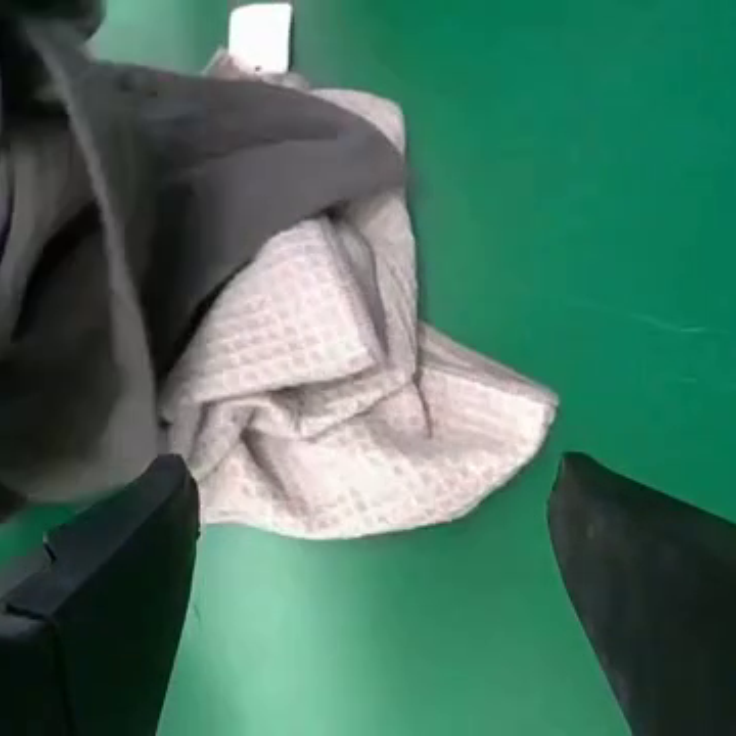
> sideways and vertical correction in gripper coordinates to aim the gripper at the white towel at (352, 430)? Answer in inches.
right: 0.3 / down: 2.6
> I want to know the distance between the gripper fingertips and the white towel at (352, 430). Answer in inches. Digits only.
7.2
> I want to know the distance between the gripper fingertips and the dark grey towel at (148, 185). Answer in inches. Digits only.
7.6
